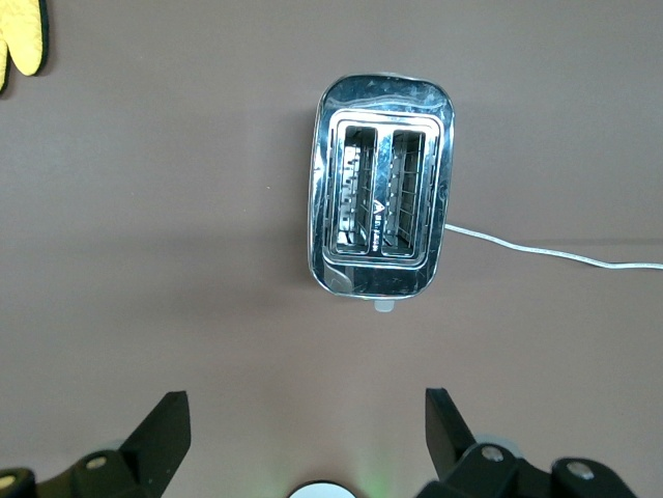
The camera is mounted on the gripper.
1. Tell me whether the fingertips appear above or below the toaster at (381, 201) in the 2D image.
below
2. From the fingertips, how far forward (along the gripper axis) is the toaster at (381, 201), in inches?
11.4 in
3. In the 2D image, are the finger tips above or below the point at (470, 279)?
below
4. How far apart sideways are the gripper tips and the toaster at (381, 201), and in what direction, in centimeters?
6.6 cm right
